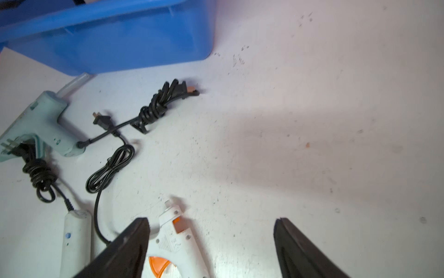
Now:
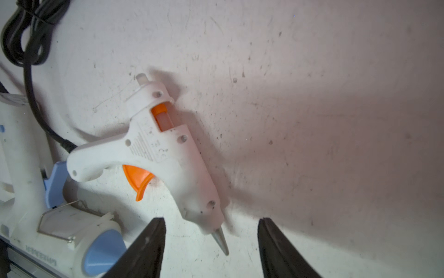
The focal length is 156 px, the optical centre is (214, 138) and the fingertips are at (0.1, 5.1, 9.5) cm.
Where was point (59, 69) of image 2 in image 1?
[113, 193]
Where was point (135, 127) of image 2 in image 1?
[162, 231]
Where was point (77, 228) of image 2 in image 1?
out of view
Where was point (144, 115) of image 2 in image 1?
[168, 224]
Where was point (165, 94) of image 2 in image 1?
[179, 211]
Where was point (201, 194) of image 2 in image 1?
[198, 272]
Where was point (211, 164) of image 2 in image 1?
[203, 251]
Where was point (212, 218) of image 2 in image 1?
out of view
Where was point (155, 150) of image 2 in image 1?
[173, 245]
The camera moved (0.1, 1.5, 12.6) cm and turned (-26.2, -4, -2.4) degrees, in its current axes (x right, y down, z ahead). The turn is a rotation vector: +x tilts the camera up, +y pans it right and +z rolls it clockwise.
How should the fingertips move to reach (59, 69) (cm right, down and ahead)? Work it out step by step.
Match in image 1: (113, 193)
Lens distortion: small
Corrected for the turn = (113, 193) rotated by (26.2, 4, 2.4) degrees = (131, 115)
Shift in x = 131 - 59 = 72 px
Pixels from centre = 131 - 214 = -83 px
Depth = (focal length × move right - pixels from centre × move ahead) / shift = (156 × 0.1 - (-83) × 12.6) / 72 = (15.6 - (-1045.8)) / 72 = 1061.4 / 72 = 14.7 cm
Right of the camera ≈ -14.7 cm
Down from the camera ≈ -6.1 cm
From the fingertips = (right, down, depth) - fingertips = (-14.7, -6.1, 14.7) - (0.1, 5.1, 9.5) = (-14.8, -11.2, 5.2) cm
Is that point where the fingertips would close? no
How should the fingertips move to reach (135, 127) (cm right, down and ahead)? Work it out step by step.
Match in image 1: (162, 231)
Lens distortion: small
Corrected for the turn = (162, 231) rotated by (26.2, 4, 2.4) degrees = (178, 148)
Shift in x = 178 - 135 = 43 px
Pixels from centre = 178 - 214 = -36 px
Depth = (focal length × move right - pixels from centre × move ahead) / shift = (156 × 0.1 - (-36) × 12.6) / 43 = (15.6 - (-453.6)) / 43 = 469.2 / 43 = 10.9 cm
Right of the camera = (x - centre x) × depth / focal length = (135 - 214) × 10.9 / 156 = -5.5 cm
Down from the camera = (y - centre y) × depth / focal length = (127 - 138) × 10.9 / 156 = -0.8 cm
From the fingertips = (right, down, depth) - fingertips = (-5.5, -0.8, 10.9) - (0.1, 5.1, 9.5) = (-5.6, -5.9, 1.4) cm
Is that point where the fingertips would close? no
